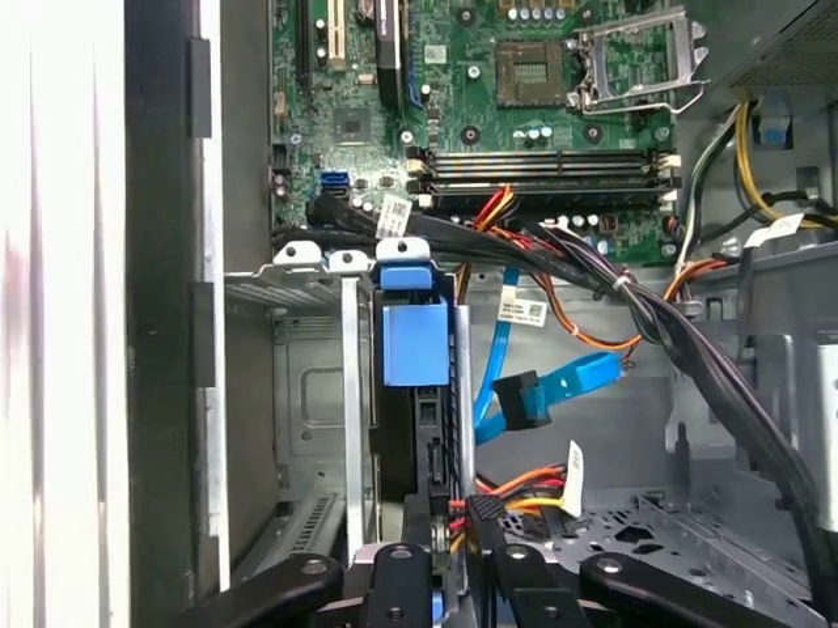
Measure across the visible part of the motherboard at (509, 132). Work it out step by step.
Real size ≈ 24.3 cm
Endpoints: (273, 132), (672, 132)
Size in the image = 672 − 273 = 399 px
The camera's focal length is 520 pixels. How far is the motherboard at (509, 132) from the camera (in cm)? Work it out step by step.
Distance = focal length × real size ÷ size in the image = 520 × 24.3 ÷ 399 = 31.7 cm
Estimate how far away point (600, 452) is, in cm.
32.6
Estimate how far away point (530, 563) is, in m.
0.109
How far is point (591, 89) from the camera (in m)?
0.312
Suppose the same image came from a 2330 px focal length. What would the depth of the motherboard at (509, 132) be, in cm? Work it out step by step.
Distance = focal length × real size ÷ size in the image = 2330 × 24.3 ÷ 399 = 141.9 cm
